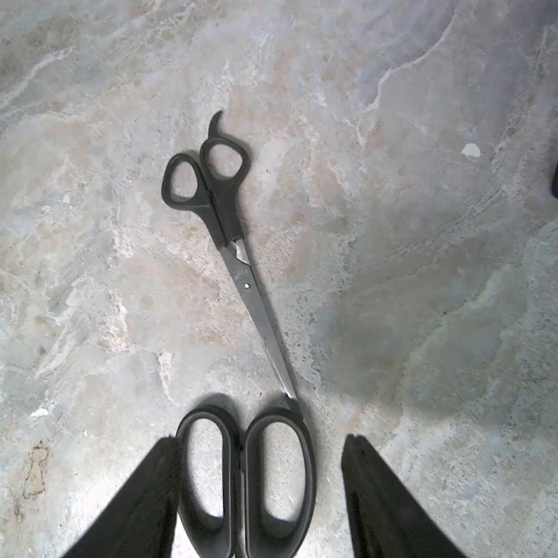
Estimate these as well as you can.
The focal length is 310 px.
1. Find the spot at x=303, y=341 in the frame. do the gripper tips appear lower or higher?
lower
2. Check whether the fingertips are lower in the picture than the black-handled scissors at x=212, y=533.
no
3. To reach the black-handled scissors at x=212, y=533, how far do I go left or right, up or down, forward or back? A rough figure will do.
2 cm left, 9 cm down and 2 cm forward
